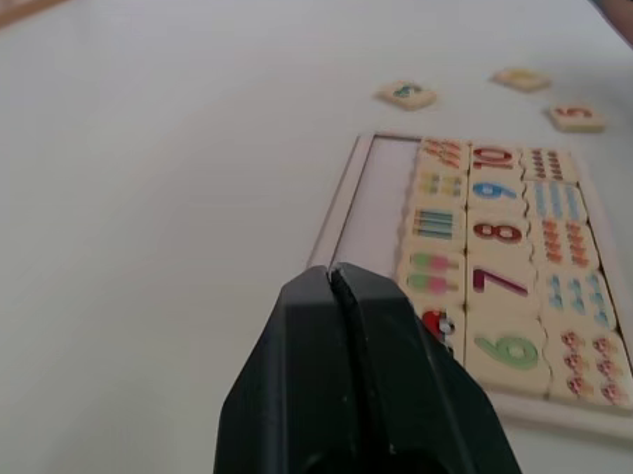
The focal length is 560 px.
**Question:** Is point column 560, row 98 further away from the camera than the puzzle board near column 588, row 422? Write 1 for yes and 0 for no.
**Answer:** 1

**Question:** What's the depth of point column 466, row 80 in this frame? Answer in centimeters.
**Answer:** 42.8 centimeters.

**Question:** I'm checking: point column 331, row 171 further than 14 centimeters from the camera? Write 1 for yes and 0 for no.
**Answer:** 1

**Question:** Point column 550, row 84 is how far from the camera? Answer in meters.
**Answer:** 0.419 meters.

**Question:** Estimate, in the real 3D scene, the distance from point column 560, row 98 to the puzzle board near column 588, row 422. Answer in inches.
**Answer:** 11.2 inches.

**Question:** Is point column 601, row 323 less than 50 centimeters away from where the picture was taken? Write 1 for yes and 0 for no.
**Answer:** 1

